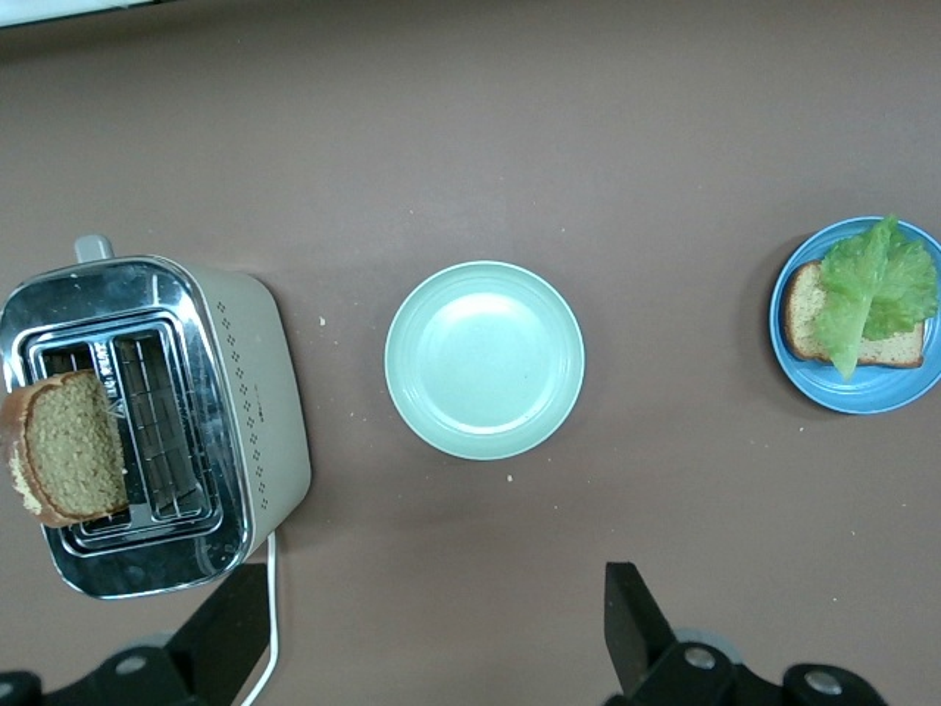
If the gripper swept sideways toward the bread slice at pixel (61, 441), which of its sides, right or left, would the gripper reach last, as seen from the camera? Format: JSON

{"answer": "left"}

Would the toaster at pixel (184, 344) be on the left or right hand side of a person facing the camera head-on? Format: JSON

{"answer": "right"}

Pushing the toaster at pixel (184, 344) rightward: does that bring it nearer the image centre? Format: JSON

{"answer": "yes"}

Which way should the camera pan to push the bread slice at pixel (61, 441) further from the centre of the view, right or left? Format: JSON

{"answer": "right"}

